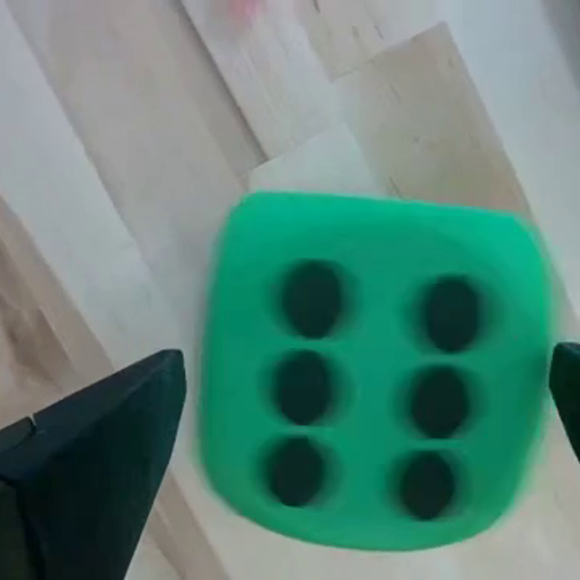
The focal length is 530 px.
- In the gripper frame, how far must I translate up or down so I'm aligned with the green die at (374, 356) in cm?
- Up 0.3 centimeters.
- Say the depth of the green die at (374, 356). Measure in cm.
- Approximately 11.1 centimeters.
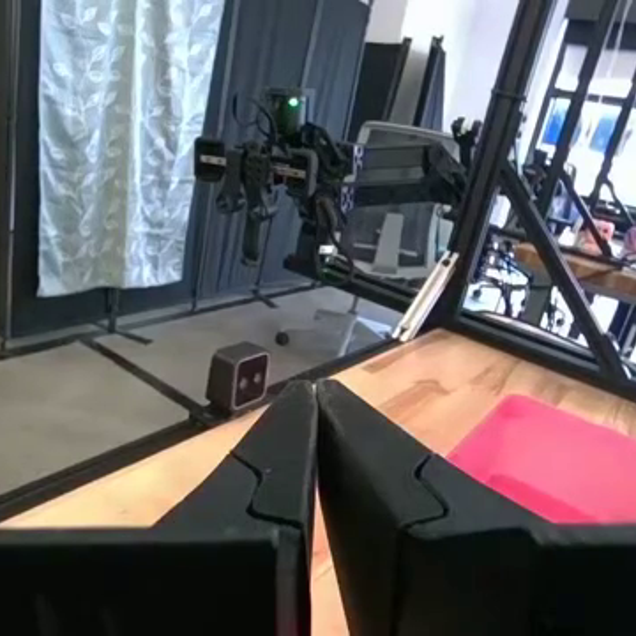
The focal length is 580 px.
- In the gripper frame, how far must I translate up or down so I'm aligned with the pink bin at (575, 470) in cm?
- Down 20.9 centimeters.
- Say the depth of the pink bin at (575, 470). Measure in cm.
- Approximately 43.9 centimeters.
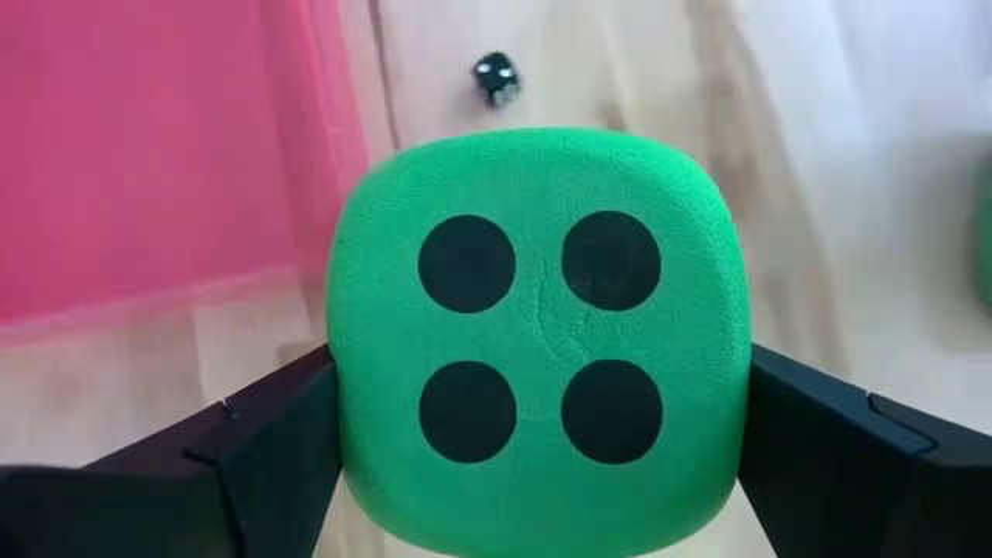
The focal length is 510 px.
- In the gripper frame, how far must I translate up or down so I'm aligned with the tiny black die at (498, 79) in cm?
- Up 5.9 centimeters.
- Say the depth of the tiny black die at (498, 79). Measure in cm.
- Approximately 18.1 centimeters.
